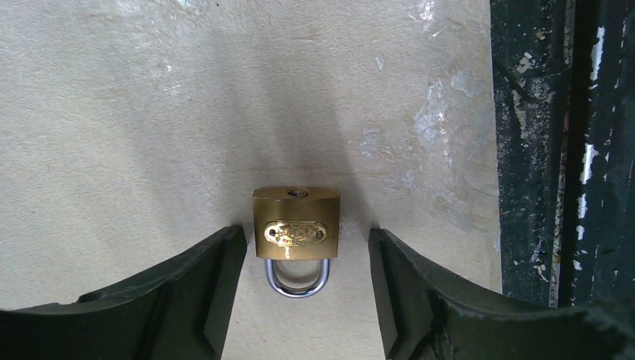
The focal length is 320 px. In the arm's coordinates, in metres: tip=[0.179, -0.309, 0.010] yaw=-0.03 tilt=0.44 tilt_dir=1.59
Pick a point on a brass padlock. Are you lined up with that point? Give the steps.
Brass padlock: pixel (296, 225)
Where the gripper would land: (305, 235)
Error right in the image ≈ -0.002 m
Error up in the image ≈ 0.011 m
Image right, in the arm's axes = (cos(yaw), sin(yaw)) = (cos(-0.03), sin(-0.03)) = (1.000, -0.030)
Image up, in the arm's axes = (-sin(yaw), cos(yaw)) = (0.030, 1.000)
Move = error right · image right + error up · image up = -0.002 · (1.000, -0.030) + 0.011 · (0.030, 1.000) = (-0.002, 0.011) m
New position = tip + move = (0.179, -0.309) + (-0.002, 0.011) = (0.177, -0.298) m
Distance to move = √((-0.002)² + 0.011²) = 0.011 m
Lined up (within 0.02 m)? 0.011 < 0.02, so yes
